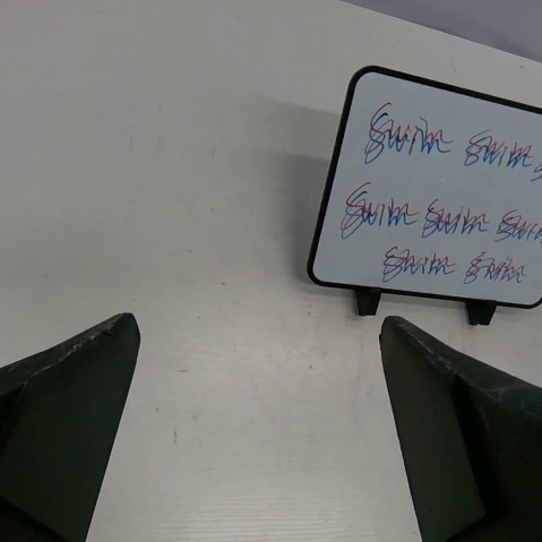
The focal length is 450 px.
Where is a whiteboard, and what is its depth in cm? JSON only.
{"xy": [458, 188], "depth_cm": 44.5}
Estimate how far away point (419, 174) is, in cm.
43.1
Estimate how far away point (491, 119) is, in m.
0.42
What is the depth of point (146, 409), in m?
0.40
